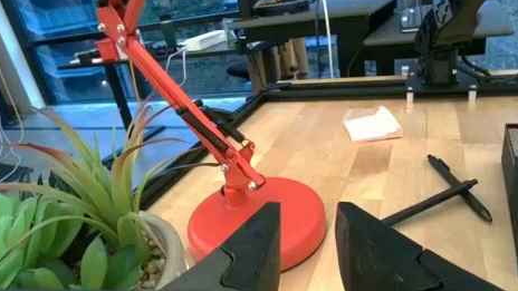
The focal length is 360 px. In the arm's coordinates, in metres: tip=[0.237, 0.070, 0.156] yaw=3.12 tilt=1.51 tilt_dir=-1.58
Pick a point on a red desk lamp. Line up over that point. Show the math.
Red desk lamp: at (118, 2)
Where the gripper would land: below the picture
Gap right in the picture ≈ -0.169 m
Gap up in the picture ≈ 0.326 m
Picture right, in the arm's axes = (cos(yaw), sin(yaw)) = (cos(3.12), sin(3.12)) = (-1.000, 0.022)
Picture up, in the arm's axes = (-sin(yaw), cos(yaw)) = (-0.022, -1.000)
Move = gap right × picture right + gap up × picture up = -0.169 × (-1.000, 0.022) + 0.326 × (-0.022, -1.000) = (0.162, -0.330) m
New position = tip + move = (0.237, 0.070) + (0.162, -0.330) = (0.399, -0.260) m
Distance to move = √(0.162² + (-0.330)²) = 0.368 m
Lined up before moving (within 0.02 m)? 0.368 ≥ 0.02, so no
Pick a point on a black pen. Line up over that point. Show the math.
Black pen: at (439, 165)
Where the gripper would land: below the picture
Gap right in the picture ≈ 0.183 m
Gap up in the picture ≈ 0.324 m
Picture right, in the arm's axes = (cos(yaw), sin(yaw)) = (cos(3.12), sin(3.12)) = (-1.000, 0.022)
Picture up, in the arm's axes = (-sin(yaw), cos(yaw)) = (-0.022, -1.000)
Move = gap right × picture right + gap up × picture up = 0.183 × (-1.000, 0.022) + 0.324 × (-0.022, -1.000) = (-0.190, -0.320) m
New position = tip + move = (0.237, 0.070) + (-0.190, -0.320) = (0.047, -0.250) m
Distance to move = √((-0.190)² + (-0.320)²) = 0.372 m
Lined up before moving (within 0.02 m)? 0.372 ≥ 0.02, so no
